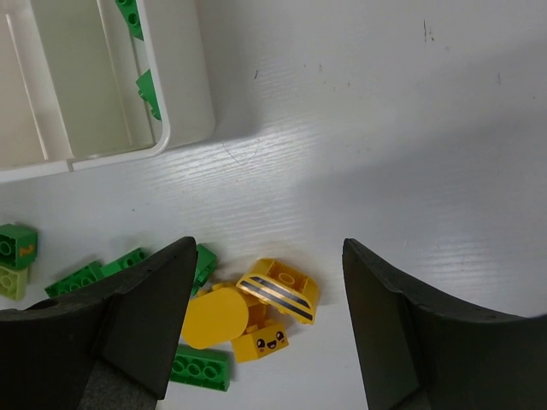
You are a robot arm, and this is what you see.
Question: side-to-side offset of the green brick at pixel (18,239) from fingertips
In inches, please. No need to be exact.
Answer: left by 9 in

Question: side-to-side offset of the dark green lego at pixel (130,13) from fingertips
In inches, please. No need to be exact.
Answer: left by 4 in

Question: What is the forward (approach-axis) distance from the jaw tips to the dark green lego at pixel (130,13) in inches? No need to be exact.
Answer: about 6 in

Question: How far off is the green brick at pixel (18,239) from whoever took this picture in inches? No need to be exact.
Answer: about 12 in

